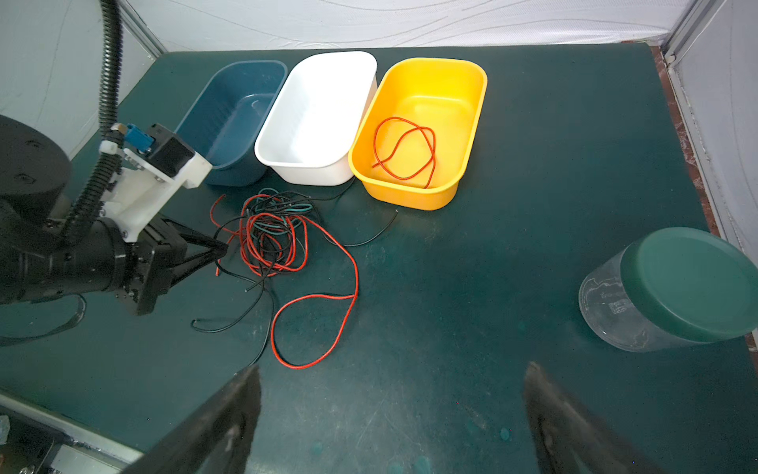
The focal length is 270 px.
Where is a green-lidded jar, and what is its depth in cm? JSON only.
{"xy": [672, 293], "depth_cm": 19.8}
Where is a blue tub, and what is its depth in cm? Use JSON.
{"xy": [222, 122], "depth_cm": 53.5}
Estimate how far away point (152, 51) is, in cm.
72.5
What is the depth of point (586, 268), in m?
0.321
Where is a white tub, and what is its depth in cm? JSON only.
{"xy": [309, 130], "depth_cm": 50.0}
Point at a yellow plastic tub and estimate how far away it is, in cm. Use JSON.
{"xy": [430, 91], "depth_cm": 47.4}
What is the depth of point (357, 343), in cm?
32.5
